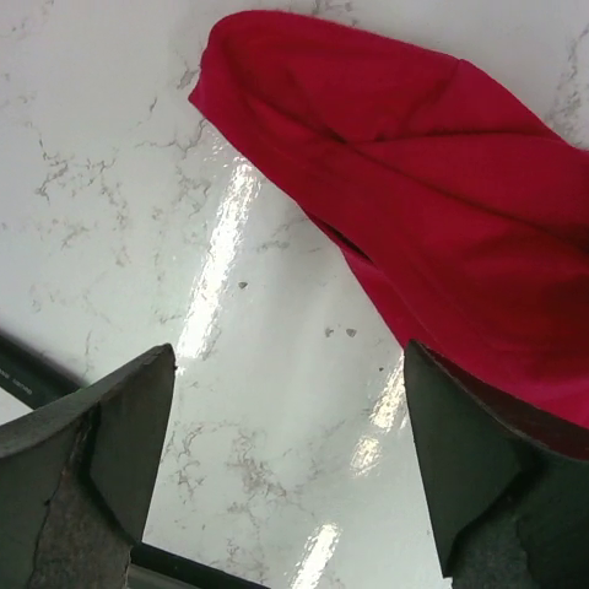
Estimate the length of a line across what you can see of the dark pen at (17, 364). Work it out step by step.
Real size ≈ 2.6 cm
Edges: (2, 388), (28, 348)
Size in pixels = √((28 - 2)² + (388 - 348)²) = 48 px
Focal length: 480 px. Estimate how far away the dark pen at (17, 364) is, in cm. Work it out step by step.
Distance from the camera = focal length · real size / size in pixels = 480 · 2.6 / 48 = 26.0 cm
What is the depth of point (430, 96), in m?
0.203
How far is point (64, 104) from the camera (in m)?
0.245
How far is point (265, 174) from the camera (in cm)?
22.9
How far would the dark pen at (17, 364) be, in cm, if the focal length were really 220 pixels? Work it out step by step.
Distance from the camera = focal length · real size / size in pixels = 220 · 2.6 / 48 = 11.9 cm
